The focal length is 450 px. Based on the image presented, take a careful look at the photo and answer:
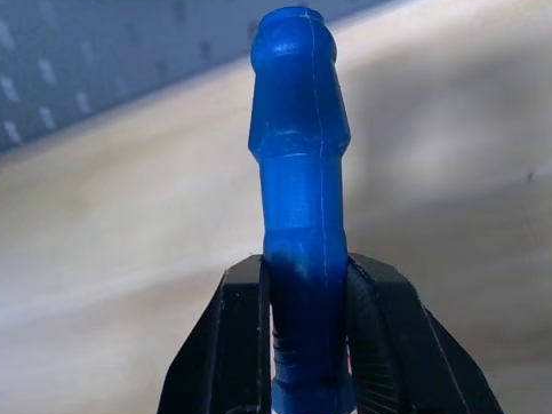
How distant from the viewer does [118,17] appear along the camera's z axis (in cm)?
21.5

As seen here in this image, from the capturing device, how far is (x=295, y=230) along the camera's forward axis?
9.1 centimetres

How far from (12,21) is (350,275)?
0.681 feet

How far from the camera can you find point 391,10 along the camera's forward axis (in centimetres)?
21.7

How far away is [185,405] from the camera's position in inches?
2.38

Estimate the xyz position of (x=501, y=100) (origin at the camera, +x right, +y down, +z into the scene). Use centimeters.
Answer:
(8.5, -4.0, 17.2)

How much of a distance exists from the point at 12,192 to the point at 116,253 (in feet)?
0.346

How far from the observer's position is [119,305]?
0.632ft

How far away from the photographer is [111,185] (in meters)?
0.233

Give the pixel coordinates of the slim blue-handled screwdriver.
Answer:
(300,192)

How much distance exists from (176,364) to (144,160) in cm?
18.0

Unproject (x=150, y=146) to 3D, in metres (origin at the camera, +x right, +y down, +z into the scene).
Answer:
(-0.065, -0.031, 0.234)

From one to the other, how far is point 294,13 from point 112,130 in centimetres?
18.1

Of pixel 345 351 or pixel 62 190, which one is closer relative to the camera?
pixel 345 351

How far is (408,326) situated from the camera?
0.069m

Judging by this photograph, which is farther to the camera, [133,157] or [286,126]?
[133,157]

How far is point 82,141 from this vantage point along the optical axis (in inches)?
10.29

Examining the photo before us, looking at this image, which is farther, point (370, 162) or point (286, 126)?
point (370, 162)
